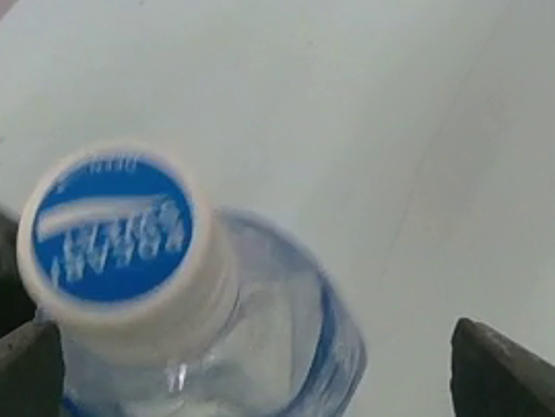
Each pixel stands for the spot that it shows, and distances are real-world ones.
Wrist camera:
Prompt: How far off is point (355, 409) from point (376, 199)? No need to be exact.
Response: 6in

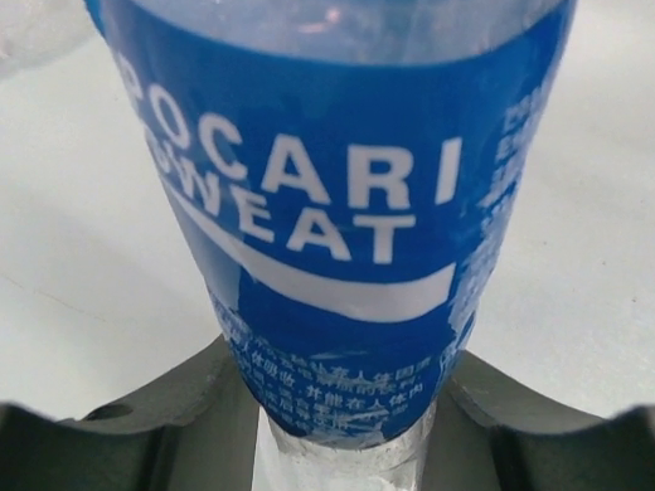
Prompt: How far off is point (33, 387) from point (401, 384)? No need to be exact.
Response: 13in

